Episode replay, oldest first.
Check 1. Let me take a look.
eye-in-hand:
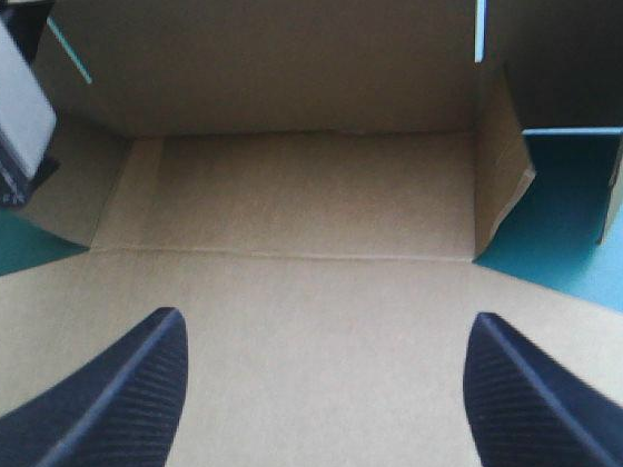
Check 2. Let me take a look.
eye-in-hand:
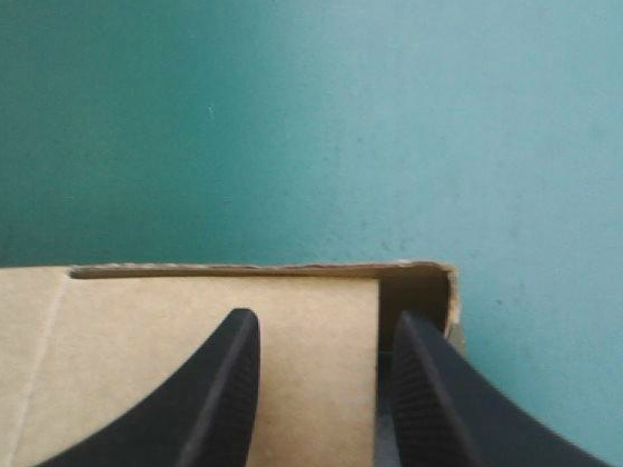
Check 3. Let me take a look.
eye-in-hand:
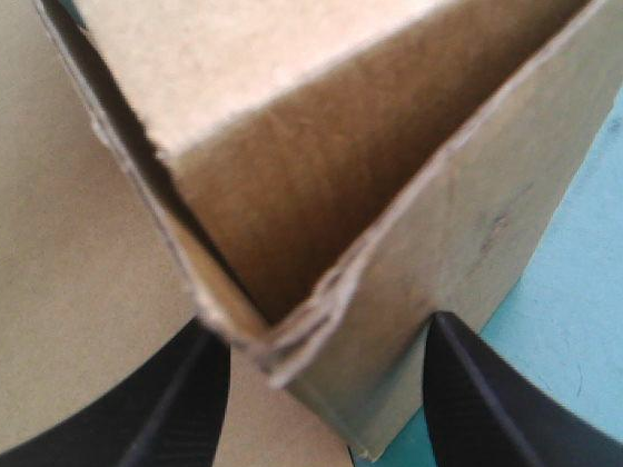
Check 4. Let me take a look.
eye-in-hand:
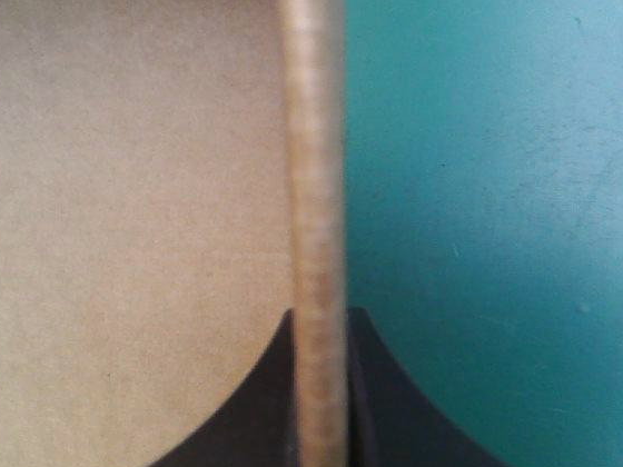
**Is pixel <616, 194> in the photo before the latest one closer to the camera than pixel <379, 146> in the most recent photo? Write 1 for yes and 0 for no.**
1

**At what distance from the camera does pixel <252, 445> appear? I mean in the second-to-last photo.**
24.0 cm

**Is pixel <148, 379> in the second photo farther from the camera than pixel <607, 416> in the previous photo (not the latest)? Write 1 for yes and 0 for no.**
0

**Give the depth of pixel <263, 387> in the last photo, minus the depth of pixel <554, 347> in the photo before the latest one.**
-14.1 cm

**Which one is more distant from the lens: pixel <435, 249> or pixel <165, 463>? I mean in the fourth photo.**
pixel <435, 249>

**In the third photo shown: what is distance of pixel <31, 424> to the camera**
26.1 cm

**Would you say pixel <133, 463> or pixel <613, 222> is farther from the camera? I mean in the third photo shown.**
pixel <613, 222>

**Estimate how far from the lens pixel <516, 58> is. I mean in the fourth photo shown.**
34.3 cm

